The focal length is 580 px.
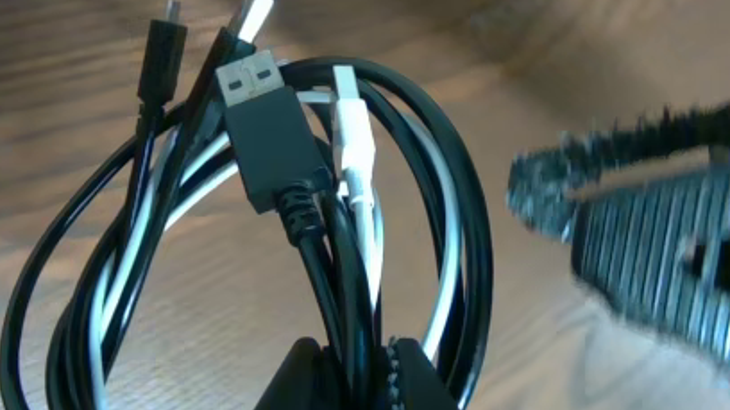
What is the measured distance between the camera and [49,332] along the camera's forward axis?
23.2 cm

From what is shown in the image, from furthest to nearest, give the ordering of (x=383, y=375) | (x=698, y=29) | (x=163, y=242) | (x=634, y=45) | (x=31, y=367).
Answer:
(x=698, y=29)
(x=634, y=45)
(x=163, y=242)
(x=31, y=367)
(x=383, y=375)

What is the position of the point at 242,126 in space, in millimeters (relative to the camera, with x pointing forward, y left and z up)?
(104, 22, 14)

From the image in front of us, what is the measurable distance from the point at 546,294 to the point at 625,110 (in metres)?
0.176

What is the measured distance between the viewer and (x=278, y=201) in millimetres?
102

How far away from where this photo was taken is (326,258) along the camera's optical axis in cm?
9.8

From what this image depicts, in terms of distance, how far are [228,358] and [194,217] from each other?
0.219ft

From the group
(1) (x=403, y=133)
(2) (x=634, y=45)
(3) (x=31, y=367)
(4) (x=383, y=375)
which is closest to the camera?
(4) (x=383, y=375)

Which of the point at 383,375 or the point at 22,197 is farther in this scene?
the point at 22,197

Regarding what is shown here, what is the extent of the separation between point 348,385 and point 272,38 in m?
0.241

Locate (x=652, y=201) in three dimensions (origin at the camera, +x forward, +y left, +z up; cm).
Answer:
(8.9, -4.4, 0.1)

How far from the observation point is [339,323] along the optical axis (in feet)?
0.300

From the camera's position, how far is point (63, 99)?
9.48 inches

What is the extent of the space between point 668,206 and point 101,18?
245 mm

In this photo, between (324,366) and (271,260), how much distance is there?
7.94 inches

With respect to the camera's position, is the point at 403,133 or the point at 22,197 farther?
the point at 22,197

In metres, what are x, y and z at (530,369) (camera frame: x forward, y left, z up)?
(0.377, -0.105, -0.104)

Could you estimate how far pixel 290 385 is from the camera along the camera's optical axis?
7.8 cm

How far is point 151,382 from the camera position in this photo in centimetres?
25.2

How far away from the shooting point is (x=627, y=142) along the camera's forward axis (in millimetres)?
155

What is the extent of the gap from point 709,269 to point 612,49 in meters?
0.422

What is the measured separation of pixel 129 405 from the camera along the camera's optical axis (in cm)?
24.7

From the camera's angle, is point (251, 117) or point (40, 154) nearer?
point (251, 117)
